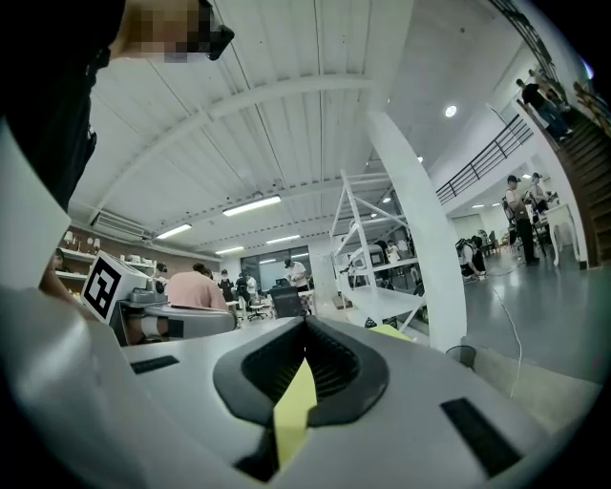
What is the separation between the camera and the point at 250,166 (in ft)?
6.906

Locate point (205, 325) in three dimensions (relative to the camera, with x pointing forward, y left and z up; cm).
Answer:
(11.8, 10.2, -8.2)

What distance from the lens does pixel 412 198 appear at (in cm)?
97.2

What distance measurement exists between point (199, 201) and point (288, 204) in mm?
2081

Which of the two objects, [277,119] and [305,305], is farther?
[305,305]

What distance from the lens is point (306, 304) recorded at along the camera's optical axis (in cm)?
257.6

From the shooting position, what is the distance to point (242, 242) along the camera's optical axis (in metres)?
4.922

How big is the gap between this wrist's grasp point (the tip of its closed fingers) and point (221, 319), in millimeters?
92

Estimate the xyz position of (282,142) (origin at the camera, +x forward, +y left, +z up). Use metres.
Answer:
(1.777, 0.335, 1.453)

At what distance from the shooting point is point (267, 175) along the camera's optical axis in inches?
94.34

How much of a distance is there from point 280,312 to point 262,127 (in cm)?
275.8

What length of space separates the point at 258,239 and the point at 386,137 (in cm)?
462.5

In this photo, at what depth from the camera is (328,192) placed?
10.803ft

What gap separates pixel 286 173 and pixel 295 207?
1.341m

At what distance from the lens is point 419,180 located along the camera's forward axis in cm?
96.8

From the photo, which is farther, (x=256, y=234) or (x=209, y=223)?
(x=256, y=234)

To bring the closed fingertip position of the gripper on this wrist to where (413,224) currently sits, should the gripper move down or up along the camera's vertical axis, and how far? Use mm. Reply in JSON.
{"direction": "up", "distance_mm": 221}

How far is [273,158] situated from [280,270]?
4.020 metres

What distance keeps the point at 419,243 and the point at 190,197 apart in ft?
12.041

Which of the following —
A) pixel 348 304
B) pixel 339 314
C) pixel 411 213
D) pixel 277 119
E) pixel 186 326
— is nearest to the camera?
pixel 186 326

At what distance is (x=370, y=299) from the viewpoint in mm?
1721

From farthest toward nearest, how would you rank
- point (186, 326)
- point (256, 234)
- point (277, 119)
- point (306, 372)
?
point (256, 234), point (277, 119), point (306, 372), point (186, 326)

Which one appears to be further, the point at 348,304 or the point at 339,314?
the point at 348,304

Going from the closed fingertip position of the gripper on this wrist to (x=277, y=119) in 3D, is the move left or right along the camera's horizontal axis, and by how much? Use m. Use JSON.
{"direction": "left", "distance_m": 0.340}

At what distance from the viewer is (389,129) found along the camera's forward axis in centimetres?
110.9

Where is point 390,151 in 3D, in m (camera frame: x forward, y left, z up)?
(1.074, -0.784, 0.864)

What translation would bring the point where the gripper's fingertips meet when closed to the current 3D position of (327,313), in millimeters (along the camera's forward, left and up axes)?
(3657, -625, -1860)
